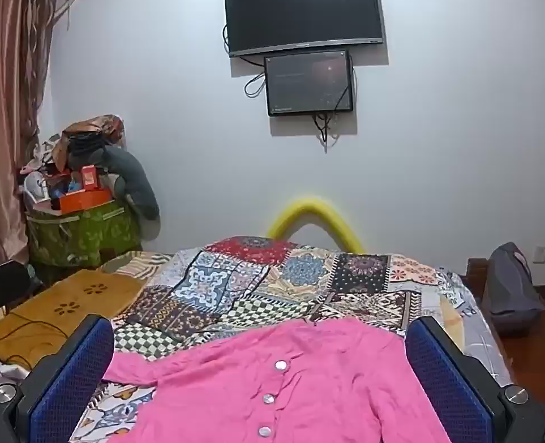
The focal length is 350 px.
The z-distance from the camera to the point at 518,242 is 4.9 feet.
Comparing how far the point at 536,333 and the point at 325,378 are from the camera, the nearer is the point at 325,378.
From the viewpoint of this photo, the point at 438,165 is 4.9 feet away.
